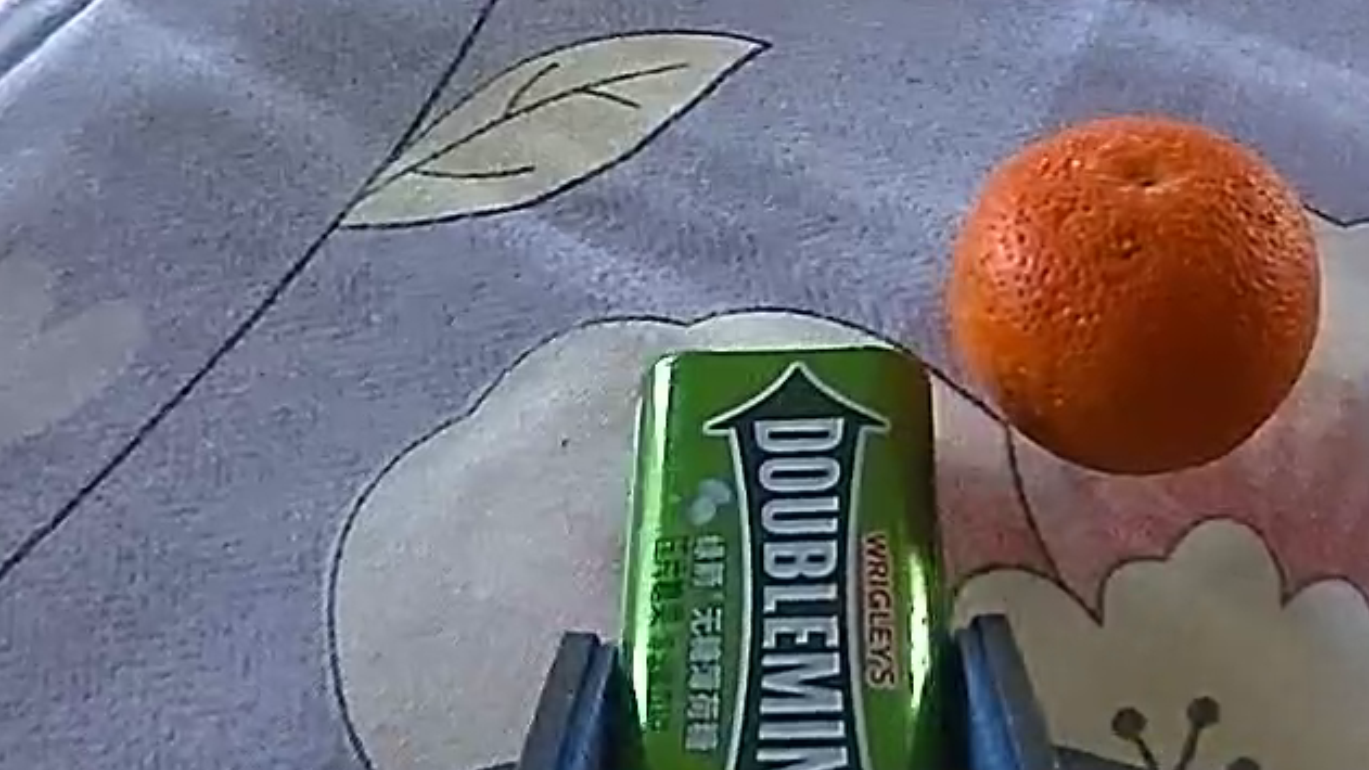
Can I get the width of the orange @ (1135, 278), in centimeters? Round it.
About 4cm.
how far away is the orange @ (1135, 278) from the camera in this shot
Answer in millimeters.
About 118mm.
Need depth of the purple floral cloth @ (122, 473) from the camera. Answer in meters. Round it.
0.14m or so.
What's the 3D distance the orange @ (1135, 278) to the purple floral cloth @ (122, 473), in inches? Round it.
The distance is about 4in.
